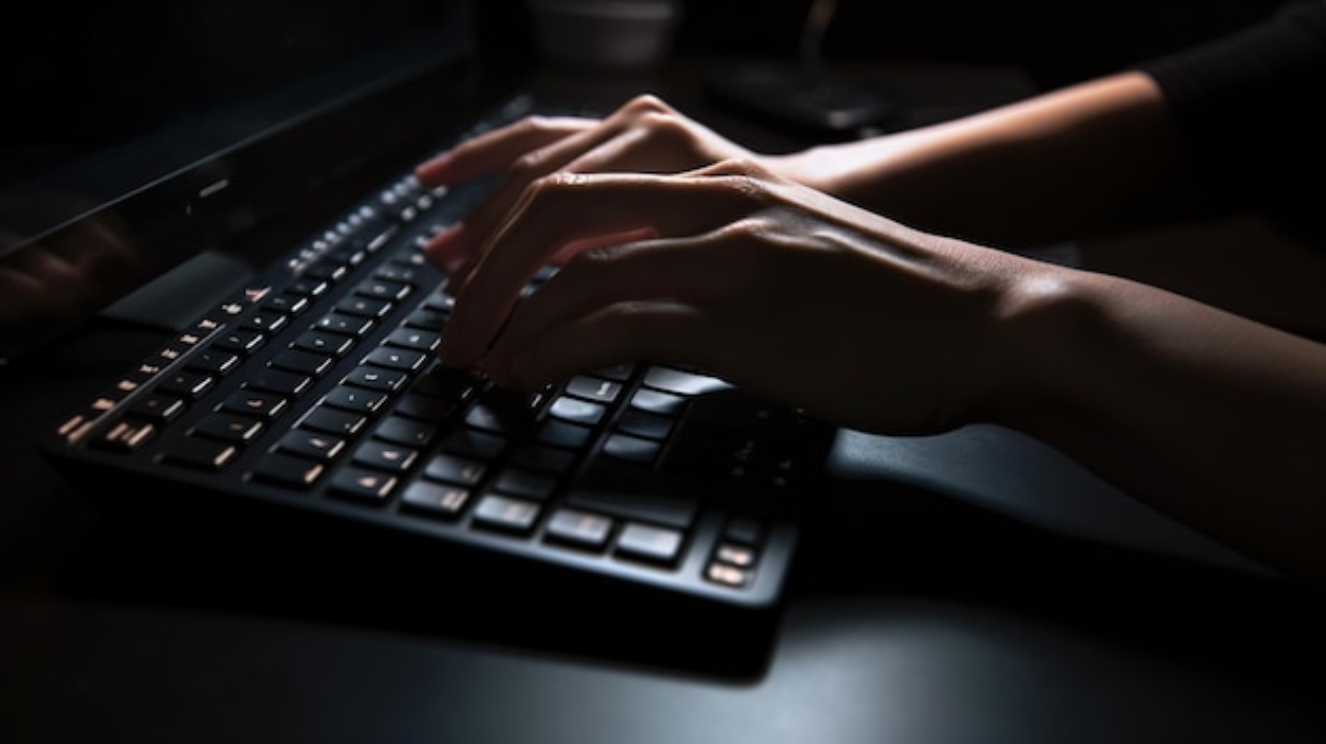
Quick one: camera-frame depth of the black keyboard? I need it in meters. 0.39m.
